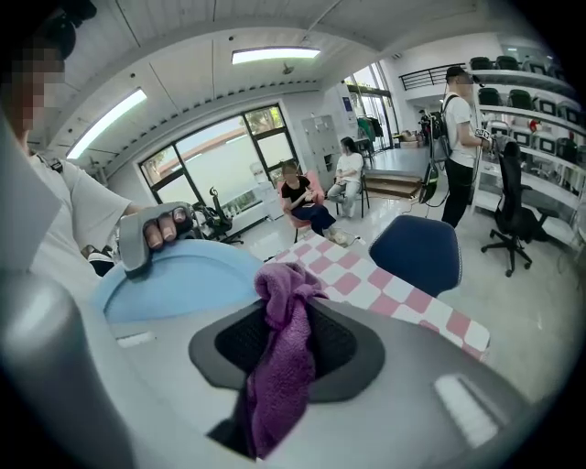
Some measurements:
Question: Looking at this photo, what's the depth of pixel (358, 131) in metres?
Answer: About 3.72 m.

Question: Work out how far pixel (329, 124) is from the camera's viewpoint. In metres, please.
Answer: About 2.86 m.

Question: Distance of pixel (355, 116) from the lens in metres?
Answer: About 3.52 m.

